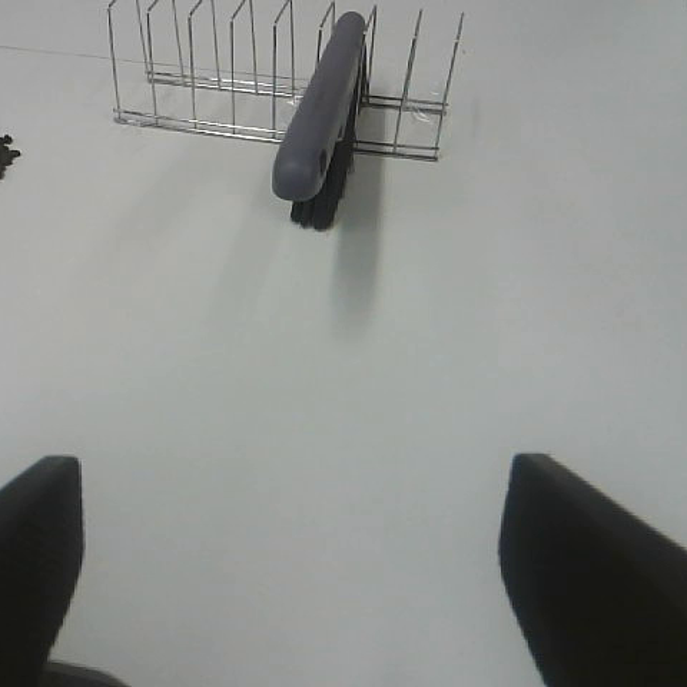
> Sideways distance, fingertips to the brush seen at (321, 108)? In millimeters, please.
26mm to the right.
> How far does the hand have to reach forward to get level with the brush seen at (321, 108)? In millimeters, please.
377mm or so.
